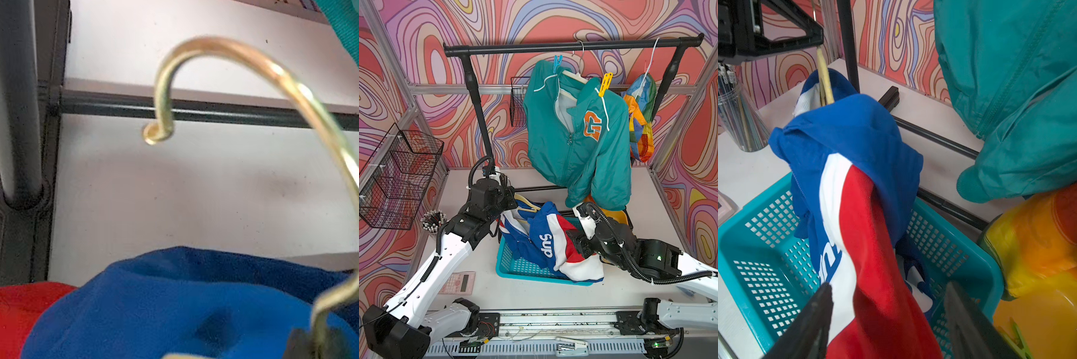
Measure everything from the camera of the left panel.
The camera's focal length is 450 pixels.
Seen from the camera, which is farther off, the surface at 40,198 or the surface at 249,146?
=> I'd go with the surface at 249,146.
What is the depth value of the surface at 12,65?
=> I'd estimate 8.6 inches.
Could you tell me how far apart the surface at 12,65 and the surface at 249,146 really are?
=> About 10.9 inches.
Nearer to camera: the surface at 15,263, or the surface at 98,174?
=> Should be the surface at 15,263.
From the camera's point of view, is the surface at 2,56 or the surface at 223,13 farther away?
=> the surface at 223,13
